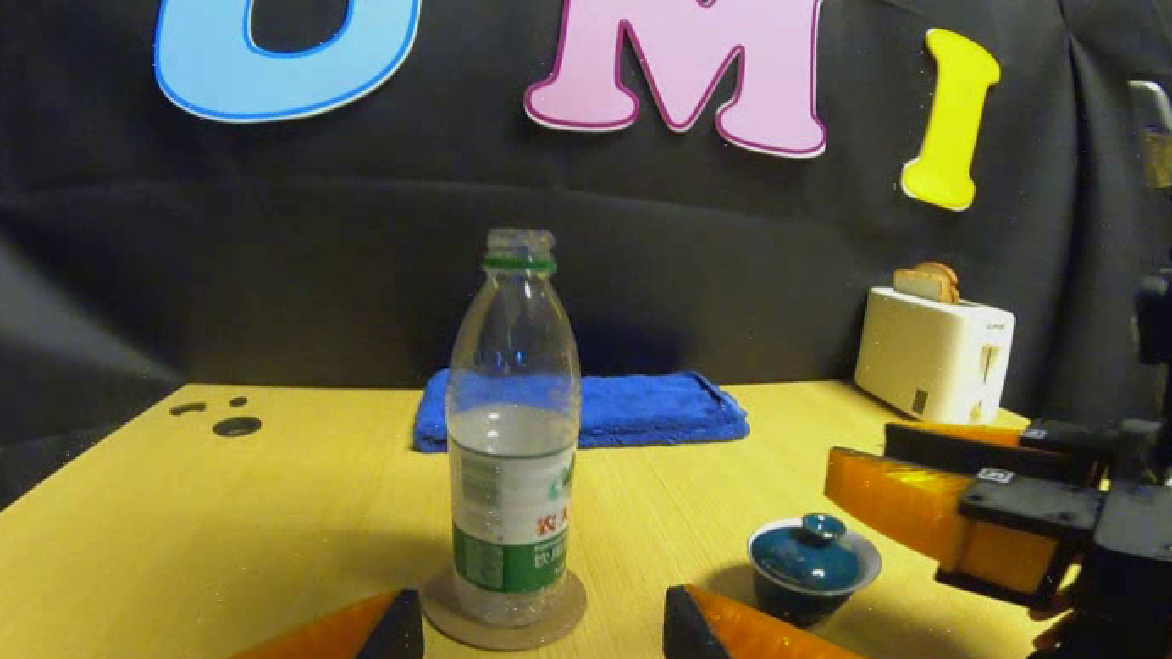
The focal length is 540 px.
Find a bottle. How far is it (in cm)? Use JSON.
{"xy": [510, 370], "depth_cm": 21.6}
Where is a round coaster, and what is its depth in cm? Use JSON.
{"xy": [488, 637], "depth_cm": 25.3}
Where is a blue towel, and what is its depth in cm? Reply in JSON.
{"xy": [669, 409], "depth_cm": 53.9}
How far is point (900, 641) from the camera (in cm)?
21.3
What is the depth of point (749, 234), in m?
0.56
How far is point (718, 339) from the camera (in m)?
0.62
